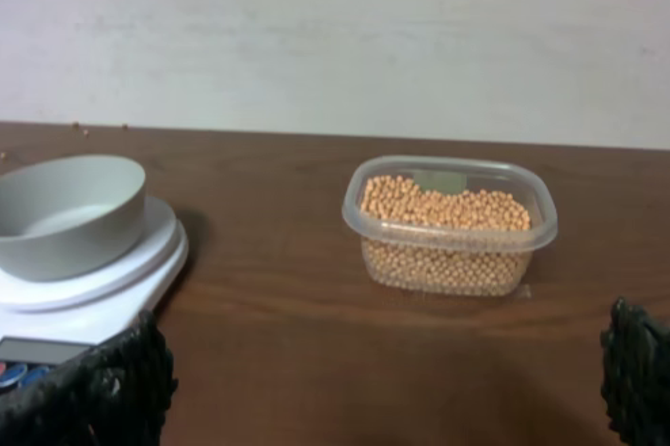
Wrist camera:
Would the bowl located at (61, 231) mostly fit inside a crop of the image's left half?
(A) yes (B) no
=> A
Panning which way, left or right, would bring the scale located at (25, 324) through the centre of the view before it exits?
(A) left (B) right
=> A
